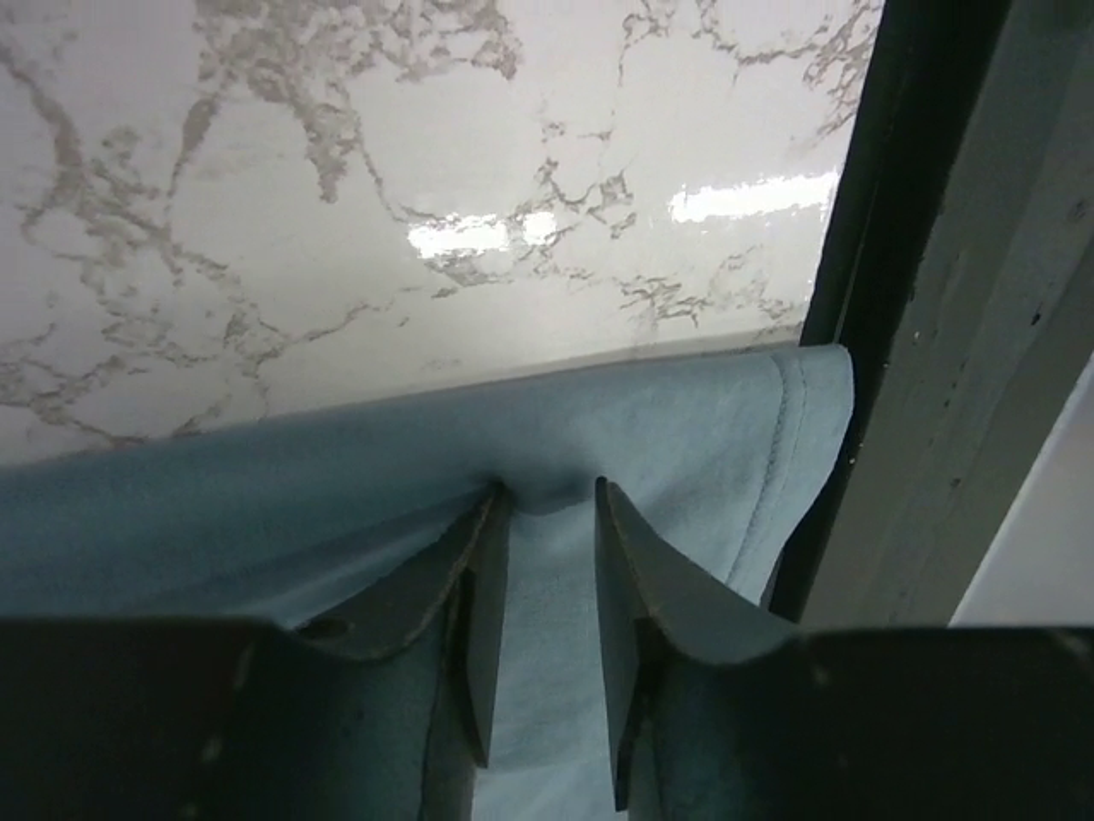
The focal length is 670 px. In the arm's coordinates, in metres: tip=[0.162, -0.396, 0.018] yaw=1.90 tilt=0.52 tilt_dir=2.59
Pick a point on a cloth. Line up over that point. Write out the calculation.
Cloth: at (229, 520)
Where the gripper would land: (549, 496)
Error right in the picture ≈ -0.062 m
Error up in the picture ≈ 0.018 m (measured in the arm's xy plane; from this camera angle, the point appears below the landing spot)
Picture right, in the arm's axes = (cos(yaw), sin(yaw)) = (cos(1.90), sin(1.90)) = (-0.323, 0.946)
Picture up, in the arm's axes = (-sin(yaw), cos(yaw)) = (-0.946, -0.323)
Move = error right · picture right + error up · picture up = -0.062 · (-0.323, 0.946) + 0.018 · (-0.946, -0.323) = (0.003, -0.064) m
New position = tip + move = (0.162, -0.396) + (0.003, -0.064) = (0.165, -0.460) m
Distance to move = √(0.003² + (-0.064)²) = 0.064 m
Lined up to begin with (within 0.02 m)? 0.064 ≥ 0.02, so no
